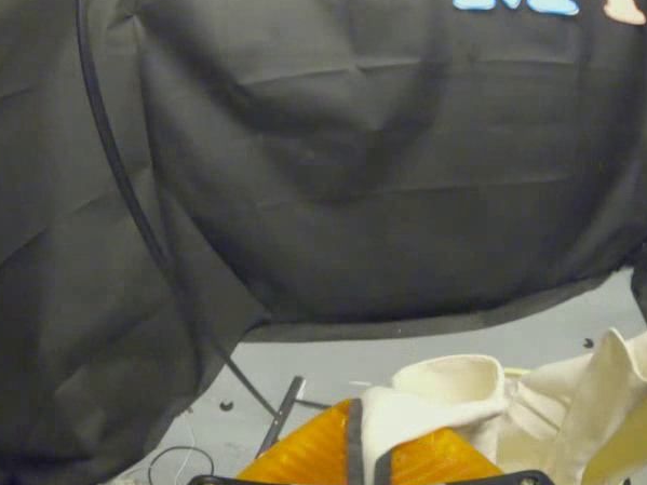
**Question:** What's the depth to the surface at (539,342)?
1. 87.9 cm
2. 62.3 cm
3. 124.0 cm
**Answer:** 1.

**Question:** Is the surface at (278,378) set back farther from the camera than the surface at (600,196)?
1. No
2. Yes
**Answer:** 2.

**Question:** Would you say the surface at (530,298) or the surface at (466,63) is farther from the camera?
1. the surface at (466,63)
2. the surface at (530,298)
**Answer:** 2.

**Question:** Where along the depth axis is the surface at (224,299), counting from the camera?
1. 28.7 cm
2. 54.7 cm
3. 15.0 cm
4. 104.4 cm
**Answer:** 4.

**Question:** Find the depth of the surface at (346,227).
1. 88.5 cm
2. 45.9 cm
3. 23.8 cm
4. 12.4 cm
**Answer:** 1.

